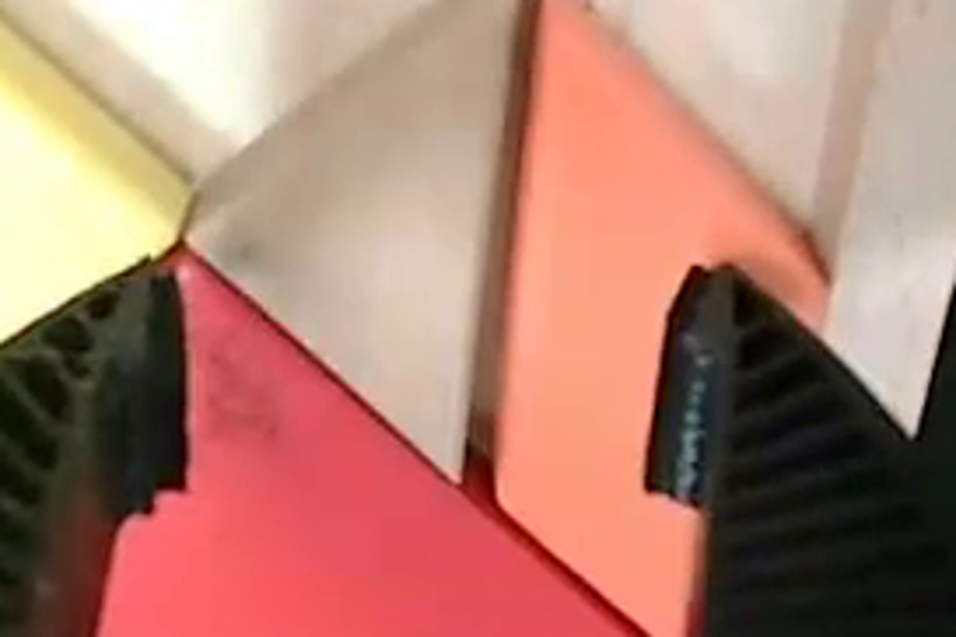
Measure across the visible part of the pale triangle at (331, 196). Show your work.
Real size ≈ 2.6 cm
Edge pixels: (205, 182), (501, 215)
Size in the image = √((501 - 205)² + (215 - 182)²) = 298 px
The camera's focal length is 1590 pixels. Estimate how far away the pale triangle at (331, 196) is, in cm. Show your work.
Distance from the camera = focal length × real size / size in the image = 1590 × 2.6 / 298 = 13.9 cm
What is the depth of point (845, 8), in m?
0.128
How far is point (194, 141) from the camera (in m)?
0.136
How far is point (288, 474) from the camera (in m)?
0.148
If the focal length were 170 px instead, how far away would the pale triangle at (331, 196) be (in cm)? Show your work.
Distance from the camera = focal length × real size / size in the image = 170 × 2.6 / 298 = 1.5 cm
